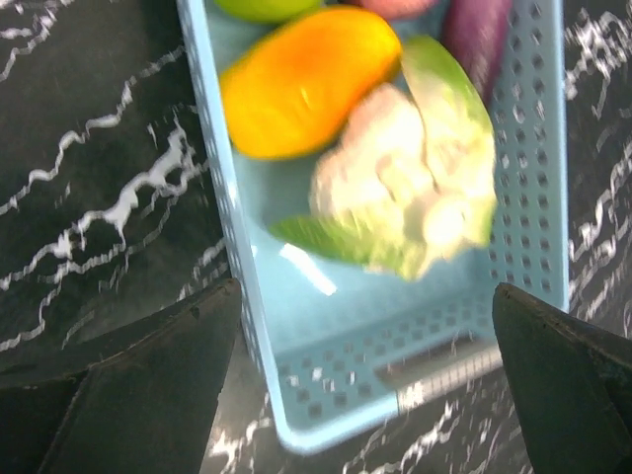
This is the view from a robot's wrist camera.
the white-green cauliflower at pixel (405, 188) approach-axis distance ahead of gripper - 7.7 cm
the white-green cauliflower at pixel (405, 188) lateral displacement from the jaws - 1.9 cm right
